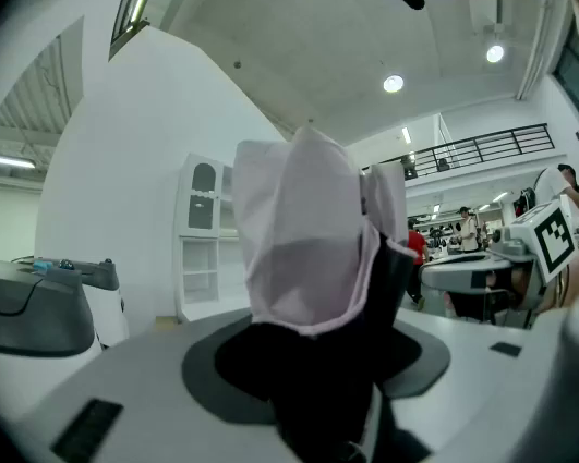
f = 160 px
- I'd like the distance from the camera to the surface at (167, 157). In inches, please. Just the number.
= 46.4
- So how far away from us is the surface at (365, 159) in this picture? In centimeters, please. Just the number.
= 491.4
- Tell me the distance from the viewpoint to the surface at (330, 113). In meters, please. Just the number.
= 4.110
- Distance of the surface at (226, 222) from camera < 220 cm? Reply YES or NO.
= YES.
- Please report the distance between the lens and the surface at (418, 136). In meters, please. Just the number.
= 3.652
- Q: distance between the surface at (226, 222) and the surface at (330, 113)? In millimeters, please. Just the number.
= 4690
